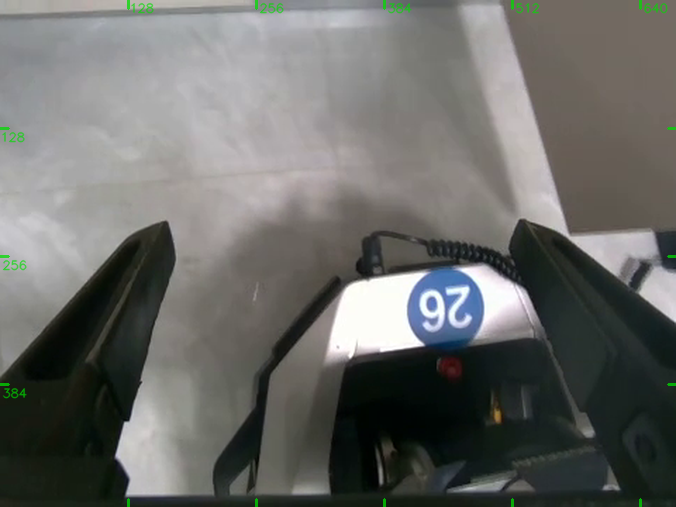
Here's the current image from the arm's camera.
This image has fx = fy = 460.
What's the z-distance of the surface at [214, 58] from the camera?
72.7 cm
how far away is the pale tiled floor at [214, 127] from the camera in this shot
72.8 cm
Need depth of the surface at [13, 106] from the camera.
66.7 cm
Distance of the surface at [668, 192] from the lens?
54.4 cm
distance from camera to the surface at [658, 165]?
54.3 cm
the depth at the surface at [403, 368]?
54.5 cm
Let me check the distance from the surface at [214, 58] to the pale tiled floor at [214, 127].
11.1 cm
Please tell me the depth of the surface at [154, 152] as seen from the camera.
71.0 cm
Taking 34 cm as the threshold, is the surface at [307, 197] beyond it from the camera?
Yep
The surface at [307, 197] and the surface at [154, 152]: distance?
25.4 cm
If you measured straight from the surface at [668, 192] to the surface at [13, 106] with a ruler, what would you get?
89.5 cm
